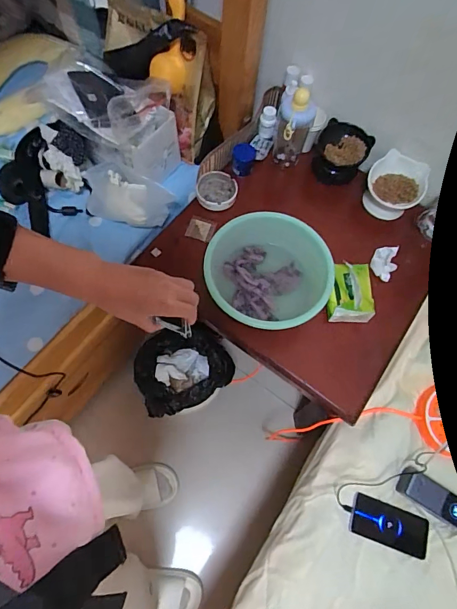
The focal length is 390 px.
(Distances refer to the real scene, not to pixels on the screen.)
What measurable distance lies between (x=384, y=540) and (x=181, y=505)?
608mm

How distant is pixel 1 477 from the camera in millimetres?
278

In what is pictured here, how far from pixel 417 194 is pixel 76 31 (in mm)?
970

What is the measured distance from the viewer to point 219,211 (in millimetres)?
927

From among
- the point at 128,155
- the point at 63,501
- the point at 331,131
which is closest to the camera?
the point at 63,501

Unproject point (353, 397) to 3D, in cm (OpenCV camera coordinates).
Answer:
(25.4, 18.9, 79.2)

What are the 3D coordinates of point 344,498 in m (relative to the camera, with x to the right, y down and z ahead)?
(0.226, 0.377, 0.755)

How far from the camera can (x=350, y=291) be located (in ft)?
2.637

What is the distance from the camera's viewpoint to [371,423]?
0.811 meters

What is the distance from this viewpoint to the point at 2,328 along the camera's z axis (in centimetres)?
83.1

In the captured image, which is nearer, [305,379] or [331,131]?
[305,379]

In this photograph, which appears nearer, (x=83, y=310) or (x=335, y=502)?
(x=335, y=502)

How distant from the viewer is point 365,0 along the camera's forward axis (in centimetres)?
77.5

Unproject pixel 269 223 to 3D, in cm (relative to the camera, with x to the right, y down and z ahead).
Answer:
(8.6, -17.1, 82.4)

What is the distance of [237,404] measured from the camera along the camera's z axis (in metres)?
1.219

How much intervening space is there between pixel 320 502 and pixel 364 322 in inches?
14.77

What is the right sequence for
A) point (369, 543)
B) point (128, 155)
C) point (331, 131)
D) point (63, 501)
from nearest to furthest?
point (63, 501) → point (369, 543) → point (128, 155) → point (331, 131)

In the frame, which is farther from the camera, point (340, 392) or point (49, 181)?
point (49, 181)

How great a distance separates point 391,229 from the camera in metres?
0.924

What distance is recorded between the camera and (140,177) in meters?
0.895

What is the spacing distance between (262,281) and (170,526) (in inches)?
30.74

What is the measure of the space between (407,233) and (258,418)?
0.673 metres

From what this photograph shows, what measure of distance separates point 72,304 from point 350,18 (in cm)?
84.9
